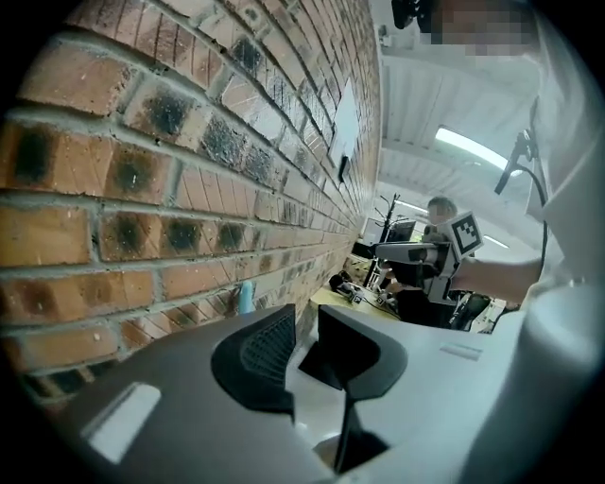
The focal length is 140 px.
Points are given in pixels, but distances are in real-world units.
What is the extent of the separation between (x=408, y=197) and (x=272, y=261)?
4.55 metres

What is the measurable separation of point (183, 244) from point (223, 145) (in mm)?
127

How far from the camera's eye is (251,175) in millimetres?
194

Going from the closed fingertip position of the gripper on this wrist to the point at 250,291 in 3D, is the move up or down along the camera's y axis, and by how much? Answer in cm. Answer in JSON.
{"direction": "down", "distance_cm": 4.6}

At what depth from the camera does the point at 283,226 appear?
31.8 cm

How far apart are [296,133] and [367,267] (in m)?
2.01

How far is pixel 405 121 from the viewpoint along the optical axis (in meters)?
1.42

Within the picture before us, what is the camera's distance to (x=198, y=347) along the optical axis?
44mm

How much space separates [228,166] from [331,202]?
1.509 feet

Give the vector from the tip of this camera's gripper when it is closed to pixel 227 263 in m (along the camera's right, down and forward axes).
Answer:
(-0.130, -0.014, 0.099)

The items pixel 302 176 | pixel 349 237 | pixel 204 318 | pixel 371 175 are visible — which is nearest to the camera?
pixel 204 318

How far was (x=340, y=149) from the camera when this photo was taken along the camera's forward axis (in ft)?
1.49

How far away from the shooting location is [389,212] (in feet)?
4.70

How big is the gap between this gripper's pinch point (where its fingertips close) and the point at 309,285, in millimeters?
631

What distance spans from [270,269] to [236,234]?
0.15 metres

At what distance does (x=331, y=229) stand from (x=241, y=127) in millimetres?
602

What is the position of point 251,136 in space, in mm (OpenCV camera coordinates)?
(-72, -141, 166)

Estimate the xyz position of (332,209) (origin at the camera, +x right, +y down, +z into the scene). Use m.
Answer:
(0.122, -0.126, 0.604)

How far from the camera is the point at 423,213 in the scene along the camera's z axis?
3.61 meters

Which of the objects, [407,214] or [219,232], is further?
[407,214]

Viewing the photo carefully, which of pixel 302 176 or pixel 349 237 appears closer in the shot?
pixel 302 176

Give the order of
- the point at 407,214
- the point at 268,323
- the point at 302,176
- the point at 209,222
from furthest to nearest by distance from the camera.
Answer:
the point at 407,214, the point at 302,176, the point at 209,222, the point at 268,323

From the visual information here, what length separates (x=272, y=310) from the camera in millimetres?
91

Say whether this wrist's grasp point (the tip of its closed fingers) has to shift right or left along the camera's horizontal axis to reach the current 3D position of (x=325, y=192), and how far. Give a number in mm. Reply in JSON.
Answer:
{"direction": "right", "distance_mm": 66}

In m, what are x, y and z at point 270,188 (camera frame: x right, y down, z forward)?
(-0.059, -0.088, 0.240)

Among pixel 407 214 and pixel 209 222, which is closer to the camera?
pixel 209 222

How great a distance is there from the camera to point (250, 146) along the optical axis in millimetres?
170
